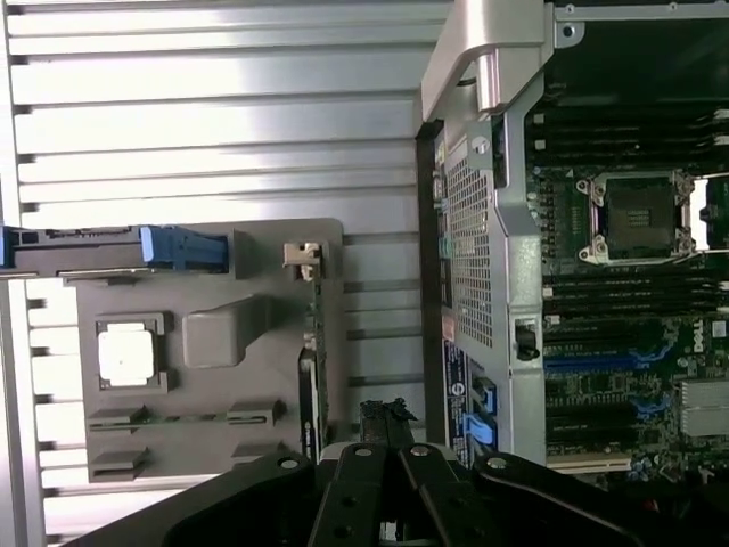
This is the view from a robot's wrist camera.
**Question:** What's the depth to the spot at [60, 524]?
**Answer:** 37.7 centimeters.

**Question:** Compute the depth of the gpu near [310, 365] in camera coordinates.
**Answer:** 29.9 centimeters.

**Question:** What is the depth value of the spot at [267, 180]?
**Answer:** 37.3 centimeters.

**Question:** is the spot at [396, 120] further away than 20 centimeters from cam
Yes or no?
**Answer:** Yes.

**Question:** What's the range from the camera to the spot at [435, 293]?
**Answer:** 36.1 centimeters.

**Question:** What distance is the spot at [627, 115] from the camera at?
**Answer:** 35.8 centimeters.

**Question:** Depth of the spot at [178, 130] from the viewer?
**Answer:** 37.1 centimeters.

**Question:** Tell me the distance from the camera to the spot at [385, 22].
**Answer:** 37.0 centimeters.

